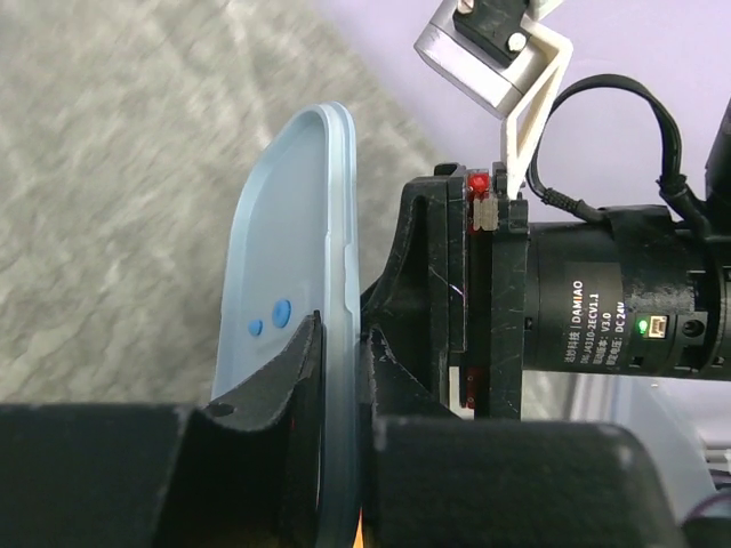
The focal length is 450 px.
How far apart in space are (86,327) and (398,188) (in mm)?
257

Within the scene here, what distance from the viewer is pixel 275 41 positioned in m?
0.35

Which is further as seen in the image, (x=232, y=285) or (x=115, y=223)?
(x=115, y=223)

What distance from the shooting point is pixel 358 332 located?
5.09 inches

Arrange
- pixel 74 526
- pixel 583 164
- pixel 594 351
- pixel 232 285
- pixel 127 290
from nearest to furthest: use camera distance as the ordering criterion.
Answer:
1. pixel 74 526
2. pixel 594 351
3. pixel 232 285
4. pixel 127 290
5. pixel 583 164

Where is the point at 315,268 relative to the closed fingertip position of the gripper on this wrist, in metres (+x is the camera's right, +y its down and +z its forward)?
(-0.012, -0.021, 0.014)

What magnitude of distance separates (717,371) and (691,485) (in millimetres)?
529

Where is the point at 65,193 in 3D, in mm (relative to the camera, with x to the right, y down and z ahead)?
(-152, -43, 226)

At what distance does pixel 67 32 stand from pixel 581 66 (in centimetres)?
37.5

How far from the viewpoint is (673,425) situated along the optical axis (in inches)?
21.99

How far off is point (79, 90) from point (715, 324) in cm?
31.2

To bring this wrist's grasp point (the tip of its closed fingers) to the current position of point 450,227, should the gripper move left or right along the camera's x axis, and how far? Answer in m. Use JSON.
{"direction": "right", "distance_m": 0.029}

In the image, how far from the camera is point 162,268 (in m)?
0.24

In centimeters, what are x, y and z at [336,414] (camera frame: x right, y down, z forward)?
(-0.7, 3.7, 11.9)

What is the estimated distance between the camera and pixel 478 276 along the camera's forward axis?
13.9cm

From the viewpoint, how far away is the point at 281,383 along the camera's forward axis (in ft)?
0.30

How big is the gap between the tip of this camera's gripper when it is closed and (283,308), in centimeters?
3.5

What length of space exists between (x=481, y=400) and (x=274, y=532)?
0.10m

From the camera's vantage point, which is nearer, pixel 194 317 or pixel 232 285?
pixel 232 285

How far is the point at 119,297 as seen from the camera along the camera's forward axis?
226 millimetres

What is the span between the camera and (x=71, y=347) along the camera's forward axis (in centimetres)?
20.6

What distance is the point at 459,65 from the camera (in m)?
0.15

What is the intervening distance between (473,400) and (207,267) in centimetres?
17.3

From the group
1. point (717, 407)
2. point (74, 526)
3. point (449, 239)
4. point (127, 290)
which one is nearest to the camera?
point (74, 526)

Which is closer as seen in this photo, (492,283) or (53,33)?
(492,283)

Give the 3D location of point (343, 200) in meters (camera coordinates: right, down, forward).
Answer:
(-0.007, -0.025, 0.145)

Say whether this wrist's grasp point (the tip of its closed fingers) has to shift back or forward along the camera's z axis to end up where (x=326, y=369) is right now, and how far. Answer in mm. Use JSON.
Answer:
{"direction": "back", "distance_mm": 25}
